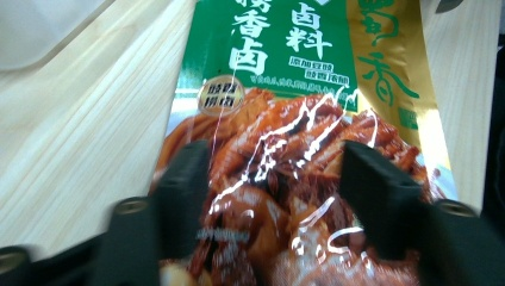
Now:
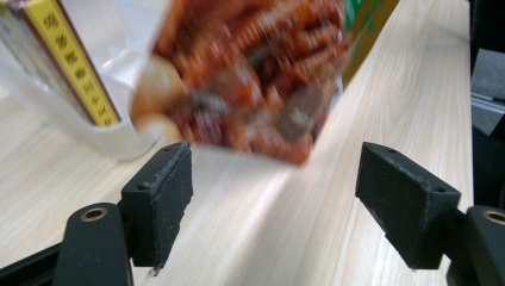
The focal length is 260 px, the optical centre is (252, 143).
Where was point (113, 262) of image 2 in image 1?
on the gripper
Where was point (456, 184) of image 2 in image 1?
[470, 129]
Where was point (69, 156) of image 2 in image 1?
out of view
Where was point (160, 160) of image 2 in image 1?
on the gripper
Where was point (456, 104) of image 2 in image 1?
[483, 25]
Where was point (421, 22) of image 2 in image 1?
out of view
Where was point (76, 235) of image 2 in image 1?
on the gripper
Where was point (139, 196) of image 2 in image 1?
on the gripper
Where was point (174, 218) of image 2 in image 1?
on the gripper
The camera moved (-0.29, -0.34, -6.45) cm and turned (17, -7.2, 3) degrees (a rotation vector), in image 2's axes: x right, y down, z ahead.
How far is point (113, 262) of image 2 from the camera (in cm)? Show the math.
Match in image 1: it moves with the camera, so can't triangulate
Estimated depth ≈ 4.9 cm
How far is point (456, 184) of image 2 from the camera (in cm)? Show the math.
Match in image 1: (470, 129)
Lens distortion: small
Without the rotation = (470, 129) rotated by (-17, 7.2, -3) degrees = (540, 196)
Parallax in x = 540 - 456 = 84 px
Pixels from centre = 540 - 252 = 288 px
Depth = (focal length × move right - pixels from centre × move ahead) / parallax = (260 × (-0.29) - 288 × (-6.45)) / 84 = (-75.4 - (-1857.6)) / 84 = 1782.2 / 84 = 21.2 cm
